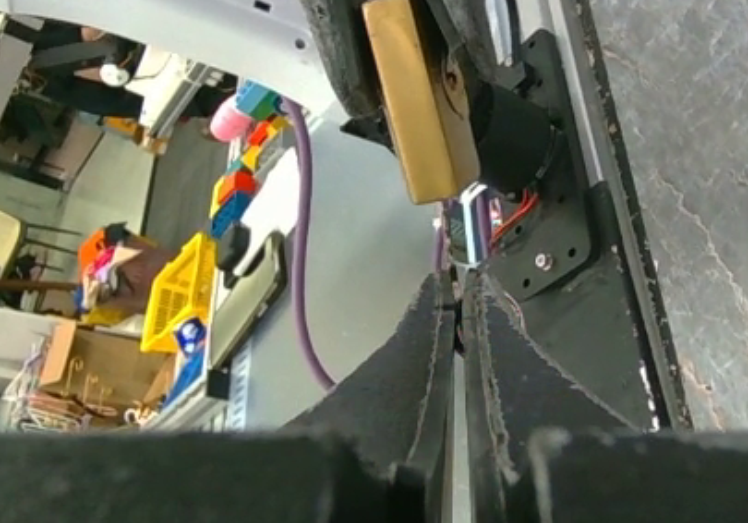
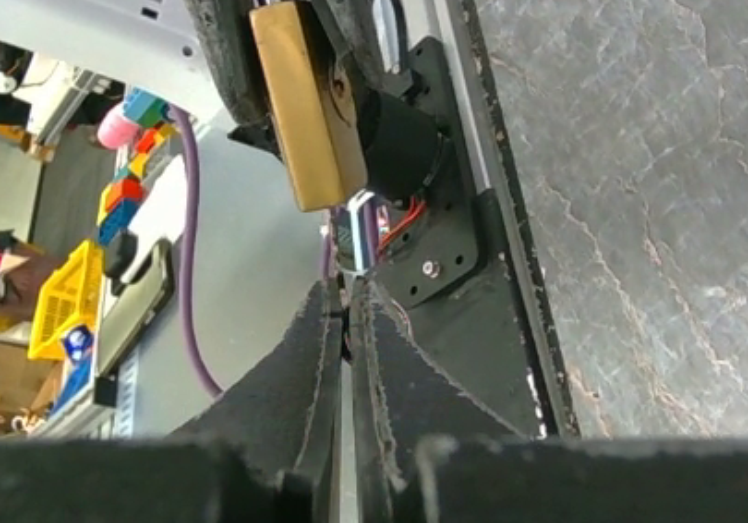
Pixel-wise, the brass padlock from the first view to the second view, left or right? Left
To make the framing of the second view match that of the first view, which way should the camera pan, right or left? Left
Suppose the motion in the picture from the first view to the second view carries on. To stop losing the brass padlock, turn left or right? Left
